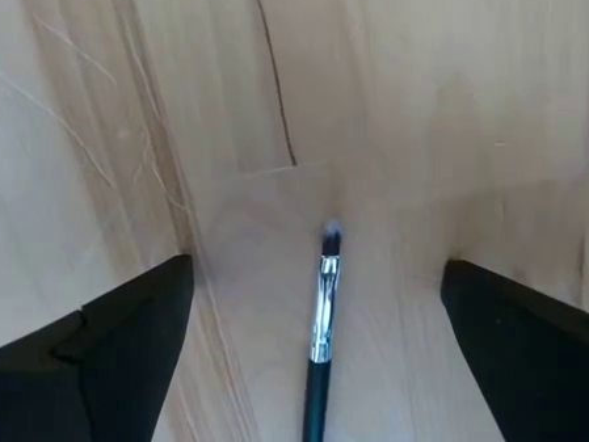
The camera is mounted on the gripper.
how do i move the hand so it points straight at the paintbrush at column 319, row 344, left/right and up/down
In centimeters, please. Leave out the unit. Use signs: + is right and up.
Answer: -0.1, -1.7
